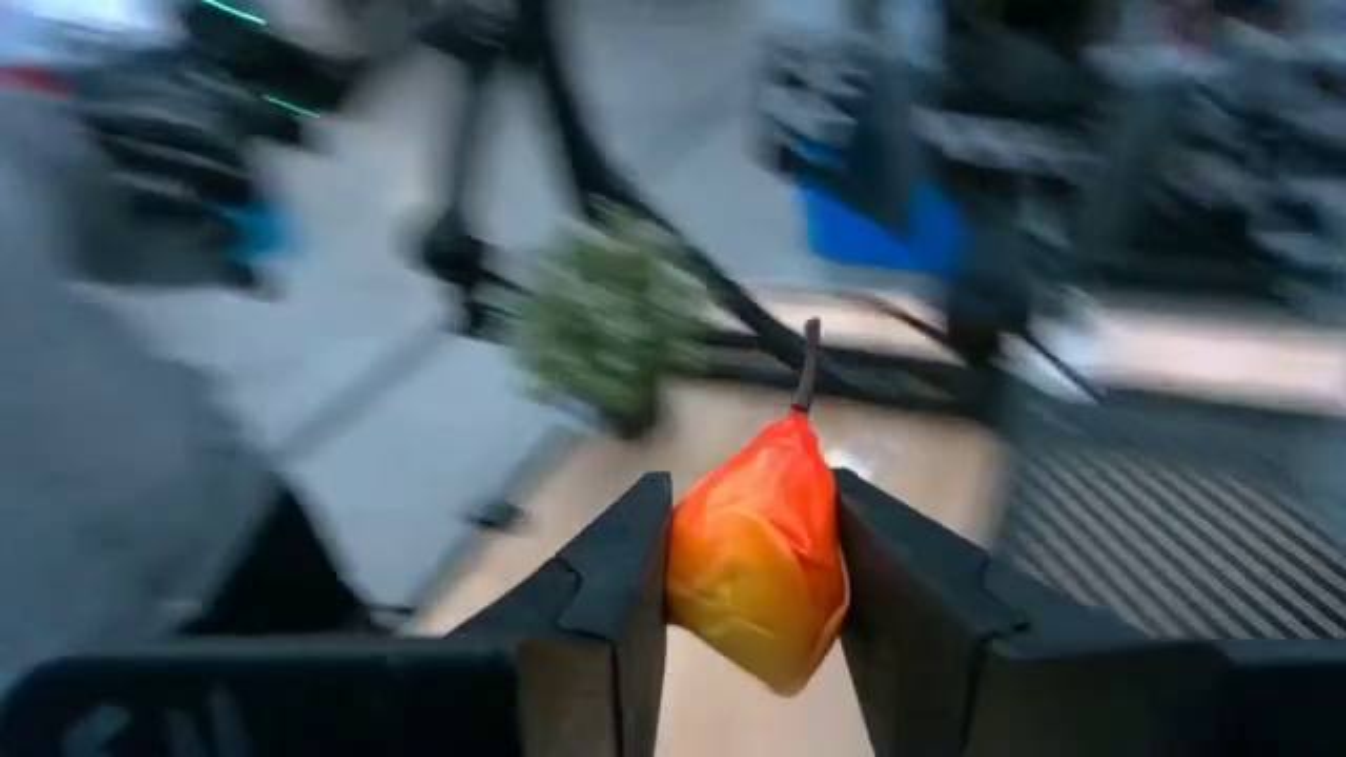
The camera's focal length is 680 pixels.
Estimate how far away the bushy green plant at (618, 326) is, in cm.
56.5
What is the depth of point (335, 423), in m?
2.29
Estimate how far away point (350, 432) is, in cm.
224.0
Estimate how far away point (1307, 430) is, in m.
0.52
